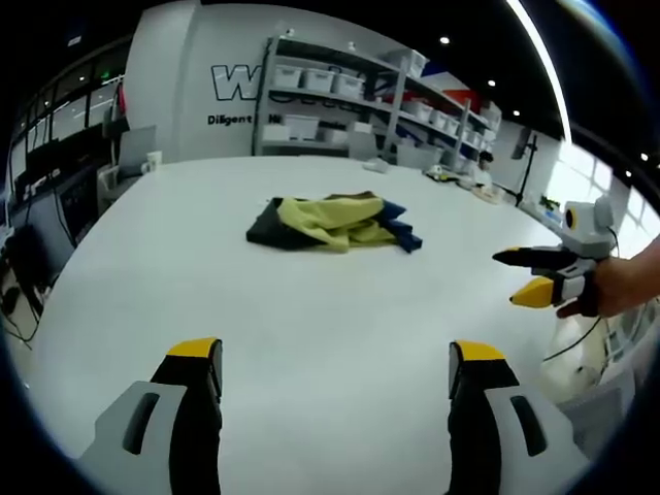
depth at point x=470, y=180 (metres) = 1.199
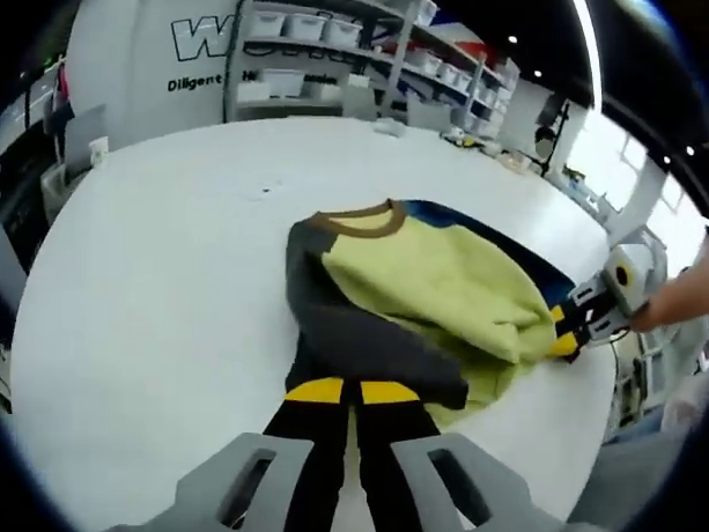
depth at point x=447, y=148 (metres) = 0.904
